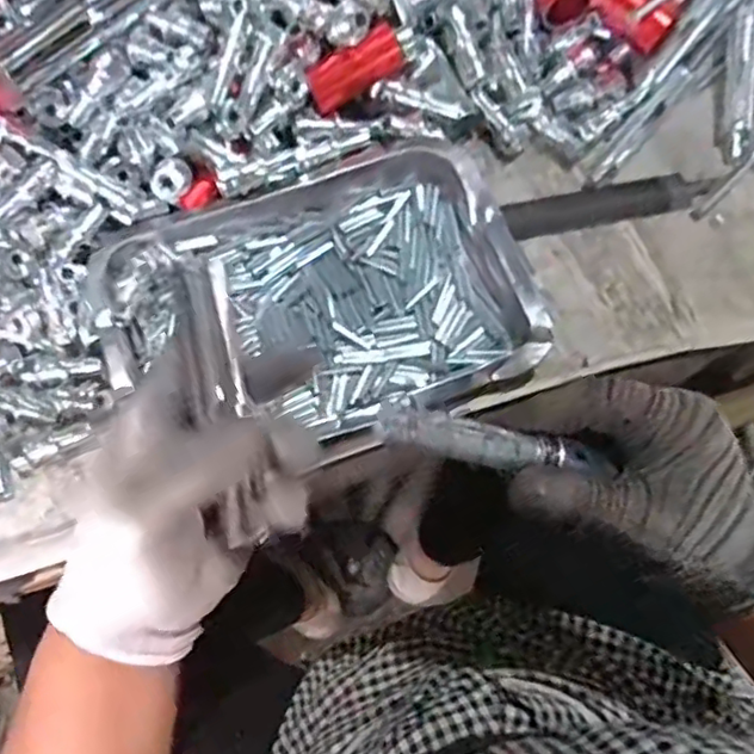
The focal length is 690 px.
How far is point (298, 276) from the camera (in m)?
0.41
